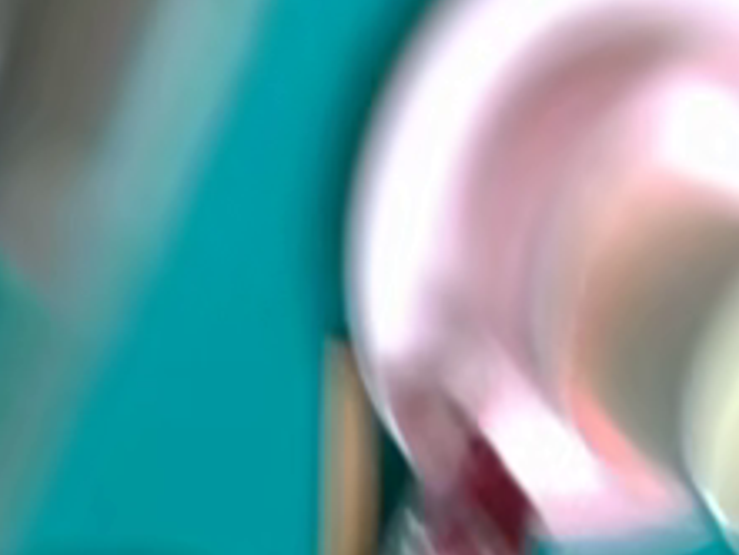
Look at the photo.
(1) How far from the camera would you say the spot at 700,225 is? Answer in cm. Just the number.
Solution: 25.6
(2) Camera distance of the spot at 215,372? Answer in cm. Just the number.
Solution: 28.4
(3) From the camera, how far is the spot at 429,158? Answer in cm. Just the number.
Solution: 27.7
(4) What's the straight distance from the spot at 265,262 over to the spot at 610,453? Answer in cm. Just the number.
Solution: 9.5
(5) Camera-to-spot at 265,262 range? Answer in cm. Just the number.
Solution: 28.2
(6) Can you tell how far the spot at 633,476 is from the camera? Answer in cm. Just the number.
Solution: 26.8
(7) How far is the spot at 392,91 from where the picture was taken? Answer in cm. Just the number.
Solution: 28.5
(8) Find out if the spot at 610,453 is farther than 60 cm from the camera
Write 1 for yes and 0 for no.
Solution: 0
